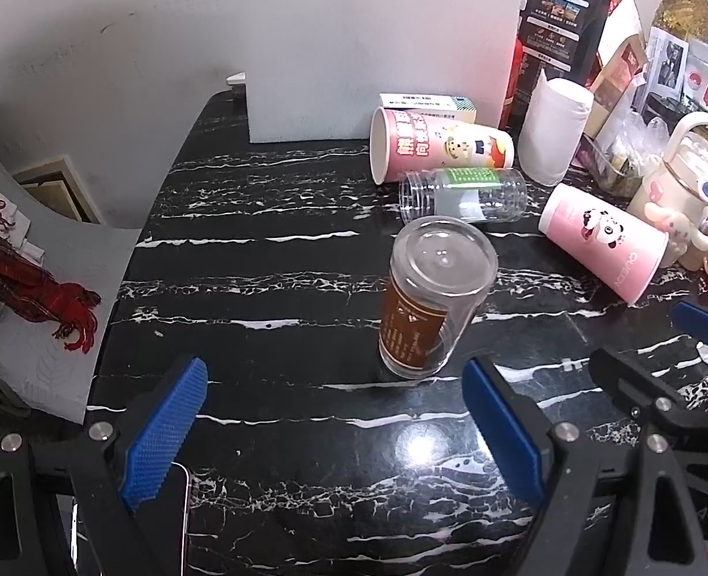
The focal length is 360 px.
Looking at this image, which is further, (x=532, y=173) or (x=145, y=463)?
(x=532, y=173)

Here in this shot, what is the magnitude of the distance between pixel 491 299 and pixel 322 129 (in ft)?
1.03

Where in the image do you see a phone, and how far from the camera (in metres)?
[163, 528], 0.191 metres

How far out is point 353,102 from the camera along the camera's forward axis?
42.4cm

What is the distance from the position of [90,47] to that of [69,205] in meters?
0.46

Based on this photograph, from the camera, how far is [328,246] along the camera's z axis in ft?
1.16

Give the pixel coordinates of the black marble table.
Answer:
(283, 290)

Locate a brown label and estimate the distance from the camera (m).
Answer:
(430, 301), 0.181 m

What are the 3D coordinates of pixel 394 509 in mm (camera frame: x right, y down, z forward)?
(30, 158, 217)

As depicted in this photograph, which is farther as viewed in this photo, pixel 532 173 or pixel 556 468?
pixel 532 173

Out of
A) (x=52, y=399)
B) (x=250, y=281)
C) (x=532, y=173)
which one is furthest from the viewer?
(x=52, y=399)

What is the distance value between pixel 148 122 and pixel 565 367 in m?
0.83

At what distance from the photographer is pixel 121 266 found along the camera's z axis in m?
0.70

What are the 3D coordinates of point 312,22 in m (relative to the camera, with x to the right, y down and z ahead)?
(-0.047, -0.318, 0.339)

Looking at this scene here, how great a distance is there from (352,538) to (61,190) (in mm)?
1011

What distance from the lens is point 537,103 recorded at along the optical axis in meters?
0.37

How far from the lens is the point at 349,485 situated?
227 mm

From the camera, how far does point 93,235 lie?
0.73 metres

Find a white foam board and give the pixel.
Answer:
(375, 57)

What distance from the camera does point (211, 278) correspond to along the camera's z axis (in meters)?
0.33

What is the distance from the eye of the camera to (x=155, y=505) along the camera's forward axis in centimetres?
20.2
